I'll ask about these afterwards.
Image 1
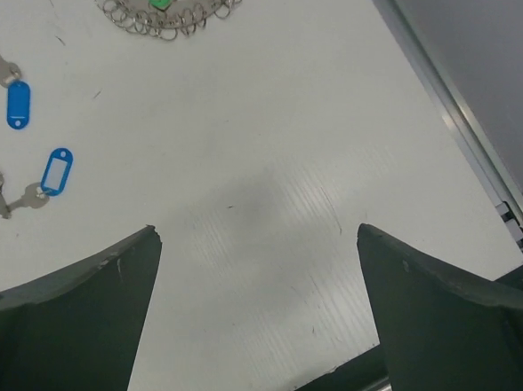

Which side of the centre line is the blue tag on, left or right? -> left
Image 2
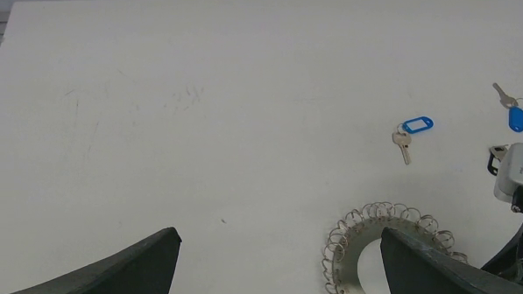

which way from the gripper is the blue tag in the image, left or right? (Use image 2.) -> right
